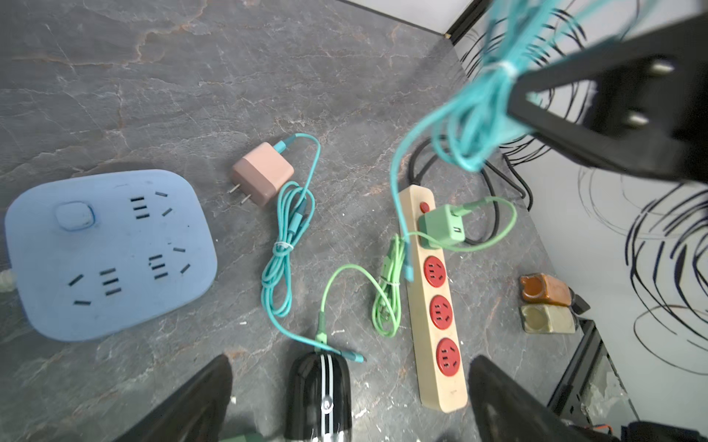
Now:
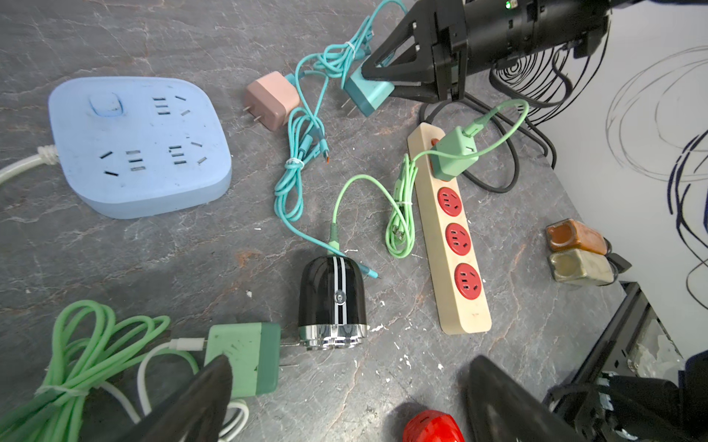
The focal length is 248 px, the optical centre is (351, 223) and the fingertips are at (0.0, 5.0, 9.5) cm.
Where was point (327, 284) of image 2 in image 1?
[315, 392]
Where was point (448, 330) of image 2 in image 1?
[427, 404]
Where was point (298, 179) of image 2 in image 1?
[287, 266]
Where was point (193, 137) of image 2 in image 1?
[175, 242]
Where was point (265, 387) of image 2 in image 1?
out of view
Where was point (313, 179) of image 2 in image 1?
[302, 255]
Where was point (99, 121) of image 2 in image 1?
[67, 238]
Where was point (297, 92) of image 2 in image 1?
[287, 166]
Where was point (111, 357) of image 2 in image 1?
out of view
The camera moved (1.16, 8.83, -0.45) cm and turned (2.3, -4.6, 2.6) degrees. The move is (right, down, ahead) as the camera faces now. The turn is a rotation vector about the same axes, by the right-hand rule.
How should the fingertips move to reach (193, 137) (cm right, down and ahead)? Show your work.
Match in image 1: (175, 242)
Lens distortion: small
With the camera's turn undone = (175, 242) rotated by (-2.3, 4.6, -2.6) degrees = (204, 258)
Shift in y = 258 − 137 = 121 px
Pixels from centre = 258 − 223 = 35 px
Depth = (focal length × move down − pixels from centre × move ahead) / shift = (248 × 8.83 − 35 × (-0.45)) / 121 = (2189.84 − (-15.75)) / 121 = 2205.59 / 121 = 18.2 cm
Right of the camera ≈ -11.6 cm
Down from the camera ≈ -5.9 cm
Offset = (right, down, depth) − fingertips = (-11.6, -5.9, 18.2) − (0.0, 5.0, 9.5) = (-11.6, -10.9, 8.7) cm
Is that point where the fingertips would close? no
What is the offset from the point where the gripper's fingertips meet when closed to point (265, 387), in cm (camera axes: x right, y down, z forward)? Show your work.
Match in image 1: out of view, so can't triangulate
Estimated depth ≈ 16.0 cm
Right of the camera ≈ -5.6 cm
Down from the camera ≈ 9.9 cm
Offset = (right, down, depth) − fingertips = (-5.6, 9.9, 16.0) − (0.0, 5.0, 9.5) = (-5.6, 4.9, 6.5) cm
Is that point where the fingertips would close? no
